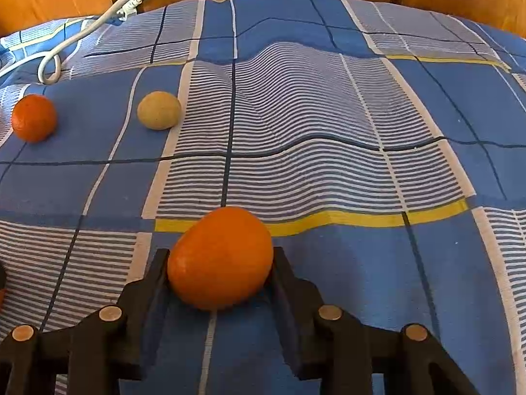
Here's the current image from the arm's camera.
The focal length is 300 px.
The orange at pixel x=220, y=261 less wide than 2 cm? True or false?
false
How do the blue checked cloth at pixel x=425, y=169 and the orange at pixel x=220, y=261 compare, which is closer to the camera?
That's the orange.
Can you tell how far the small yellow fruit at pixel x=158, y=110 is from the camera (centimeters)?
Roughly 18.5 cm from the viewpoint.
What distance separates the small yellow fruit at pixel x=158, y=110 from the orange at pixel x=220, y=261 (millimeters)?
My estimate is 122 mm.
